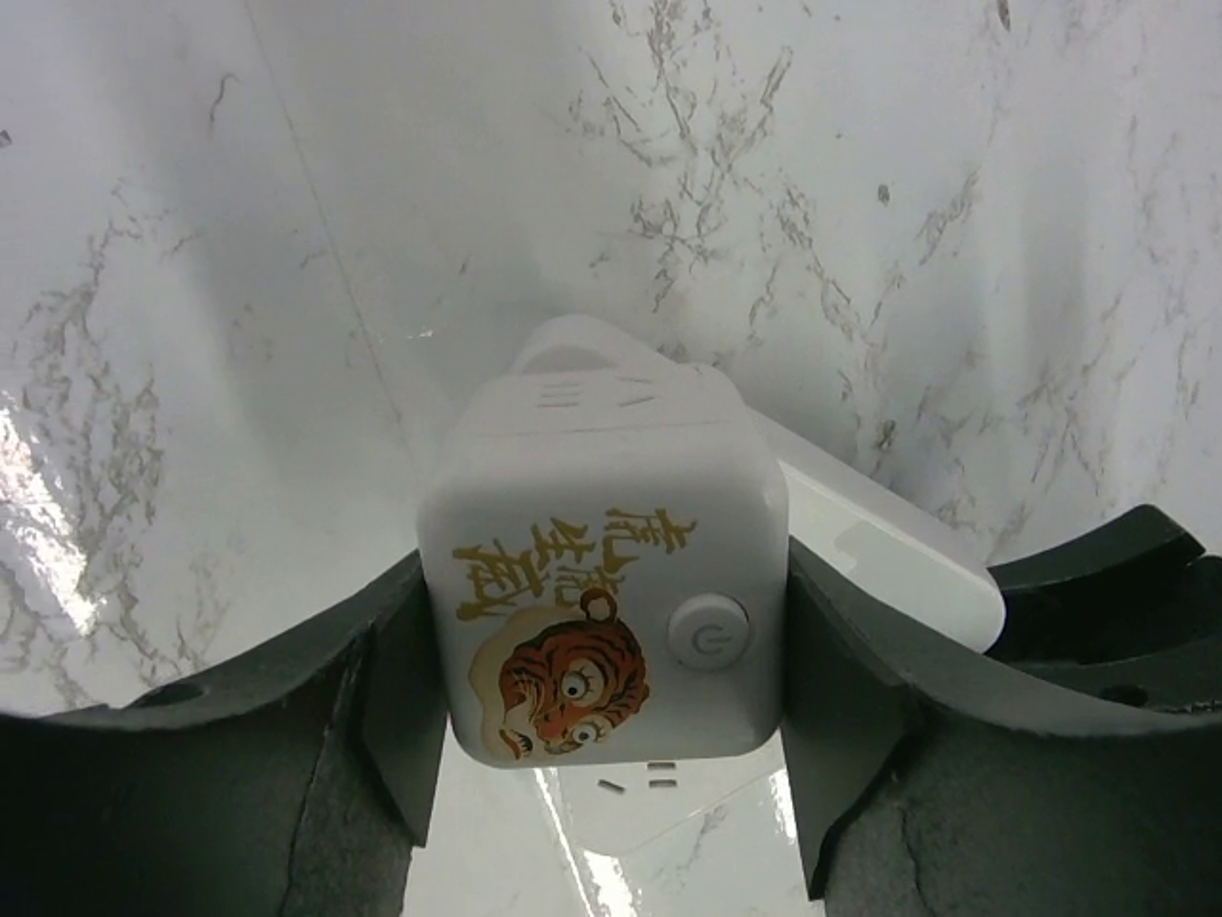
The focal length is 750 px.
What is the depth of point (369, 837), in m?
0.09
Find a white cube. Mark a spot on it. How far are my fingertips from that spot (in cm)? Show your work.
Where the fingertips would meet: pixel (613, 555), depth: about 14.9 cm
White cube: pixel (602, 554), depth: about 11.0 cm
Forward = object depth - fingertip depth = 11.0 - 14.9 = -3.9 cm
Right of the fingertips: about -0.1 cm
Down from the fingertips: about -0.5 cm
Total distance = sqrt(forward^2 + right^2 + down^2) = sqrt((-3.9)^2 + (-0.1)^2 + (-0.5)^2) = 3.9 cm
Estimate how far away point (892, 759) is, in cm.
8.0
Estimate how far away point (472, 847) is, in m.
0.23
